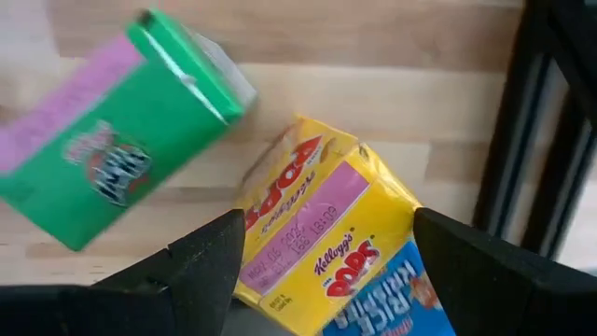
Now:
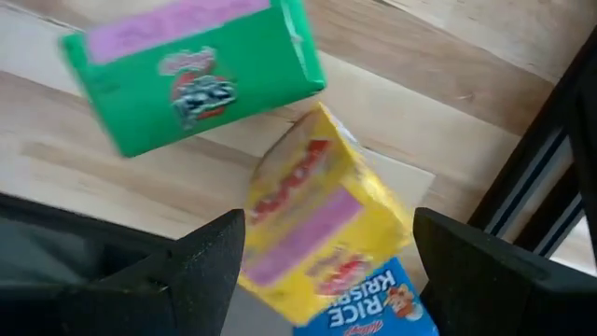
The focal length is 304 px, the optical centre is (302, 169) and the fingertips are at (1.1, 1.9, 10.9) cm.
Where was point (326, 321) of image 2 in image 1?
[356, 334]
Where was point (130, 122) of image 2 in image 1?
[61, 218]
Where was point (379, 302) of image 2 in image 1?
[404, 299]
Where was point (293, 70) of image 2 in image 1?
[197, 111]
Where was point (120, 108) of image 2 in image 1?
[46, 208]
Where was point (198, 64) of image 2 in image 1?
[100, 142]
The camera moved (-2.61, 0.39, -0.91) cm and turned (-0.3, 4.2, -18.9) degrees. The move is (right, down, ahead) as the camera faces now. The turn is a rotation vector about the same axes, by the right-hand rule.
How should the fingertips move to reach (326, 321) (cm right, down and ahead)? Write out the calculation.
Same point in image 1: (356, 334)
Lens distortion: small
Without the rotation = (356, 334) rotated by (0.3, -4.2, 18.9) degrees = (278, 336)
Disparity in x = 278 − 326 = -48 px
Pixels from centre = 278 − 302 = -24 px
Depth = (focal length × move right − pixels from centre × move ahead) / disparity = (304 × (-2.61) − (-24) × (-0.91)) / (-48) = (-793.44 − 21.84) / (-48) = -815.28 / (-48) = 17.0 cm
Right of the camera = (x − centre x) × depth / focal length = (326 − 302) × 17.0 / 304 = 1.3 cm
Down from the camera = (y − centre y) × depth / focal length = (321 − 169) × 17.0 / 304 = 8.5 cm
From the fingertips = (right, down, depth) − fingertips = (1.3, 8.5, 17.0) − (1.1, 1.9, 10.9) = (0.2, 6.6, 6.1) cm
Is that point where the fingertips would close? no
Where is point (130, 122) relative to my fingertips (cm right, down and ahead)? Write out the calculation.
Same point in image 1: (61, 218)
Lens distortion: small
Without the rotation = (61, 218) rotated by (0.3, -4.2, 18.9) degrees = (20, 130)
Disparity in x = 20 − 130 = -110 px
Pixels from centre = 20 − 302 = -282 px
Depth = (focal length × move right − pixels from centre × move ahead) / disparity = (304 × (-2.61) − (-282) × (-0.91)) / (-110) = (-793.44 − 256.62) / (-110) = -1050.06 / (-110) = 9.5 cm
Right of the camera = (x − centre x) × depth / focal length = (130 − 302) × 9.5 / 304 = -5.4 cm
Down from the camera = (y − centre y) × depth / focal length = (122 − 169) × 9.5 / 304 = -1.5 cm
From the fingertips = (right, down, depth) − fingertips = (-5.4, -1.5, 9.5) − (1.1, 1.9, 10.9) = (-6.5, -3.4, -1.4) cm
Is that point where the fingertips would close? no
